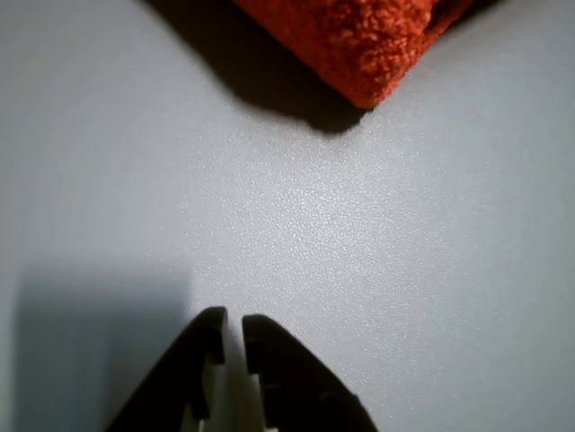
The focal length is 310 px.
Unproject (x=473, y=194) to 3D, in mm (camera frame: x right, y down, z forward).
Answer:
(71, -14, 106)

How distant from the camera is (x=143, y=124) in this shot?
10.0cm

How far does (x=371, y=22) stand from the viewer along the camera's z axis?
0.229 ft

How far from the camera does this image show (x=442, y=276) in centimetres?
10.1

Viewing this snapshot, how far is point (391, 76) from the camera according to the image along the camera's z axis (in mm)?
80

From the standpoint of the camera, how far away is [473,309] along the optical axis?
100 mm

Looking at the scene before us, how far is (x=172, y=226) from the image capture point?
0.097 metres

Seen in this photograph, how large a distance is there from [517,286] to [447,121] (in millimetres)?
60

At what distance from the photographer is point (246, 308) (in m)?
0.098

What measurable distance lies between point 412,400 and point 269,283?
0.057 metres

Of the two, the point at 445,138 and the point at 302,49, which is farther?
the point at 445,138

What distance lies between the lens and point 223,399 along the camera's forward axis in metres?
0.095

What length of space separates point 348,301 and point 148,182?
7.3 cm

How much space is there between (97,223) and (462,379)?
12.3 centimetres

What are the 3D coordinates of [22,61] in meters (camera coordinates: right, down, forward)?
(-0.077, -0.056, 0.100)

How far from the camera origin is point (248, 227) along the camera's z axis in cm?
9.9

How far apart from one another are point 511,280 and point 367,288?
0.048 meters

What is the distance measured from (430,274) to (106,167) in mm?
109

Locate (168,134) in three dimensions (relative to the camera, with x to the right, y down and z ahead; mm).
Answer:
(-30, -33, 100)
